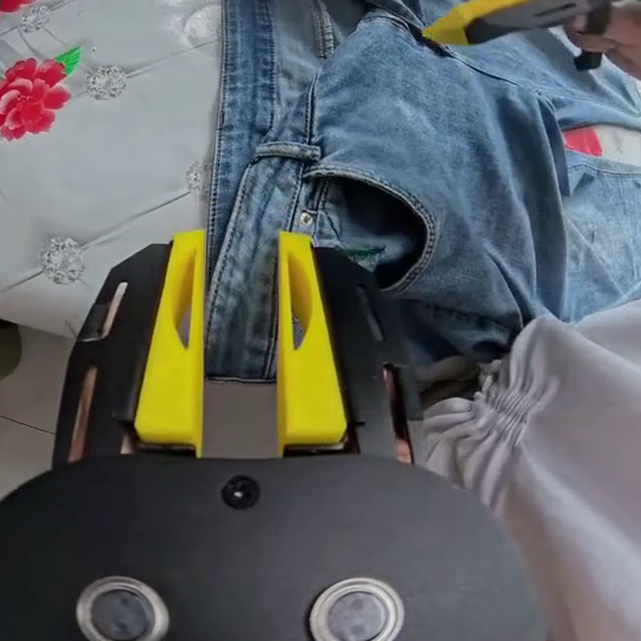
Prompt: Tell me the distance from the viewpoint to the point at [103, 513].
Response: roughly 4.5 centimetres

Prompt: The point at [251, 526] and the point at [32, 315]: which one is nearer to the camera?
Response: the point at [251, 526]

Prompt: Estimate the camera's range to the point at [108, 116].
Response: roughly 17.9 centimetres

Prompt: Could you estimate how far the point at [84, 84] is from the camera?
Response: roughly 16.6 centimetres

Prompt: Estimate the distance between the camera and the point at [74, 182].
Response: roughly 17.7 centimetres

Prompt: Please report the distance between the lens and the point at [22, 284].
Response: roughly 17.7 centimetres

